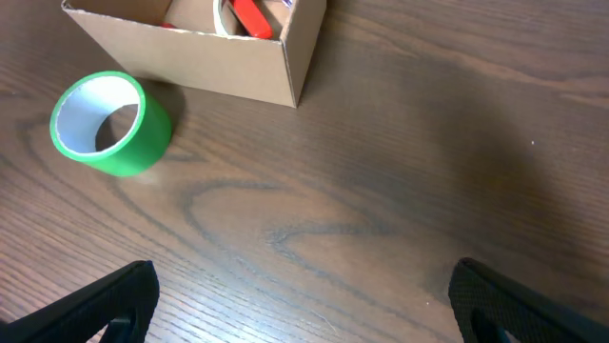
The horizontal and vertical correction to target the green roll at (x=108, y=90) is 7.6 inches left and 0.7 inches up.
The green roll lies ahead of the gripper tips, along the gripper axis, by 9.2 inches.
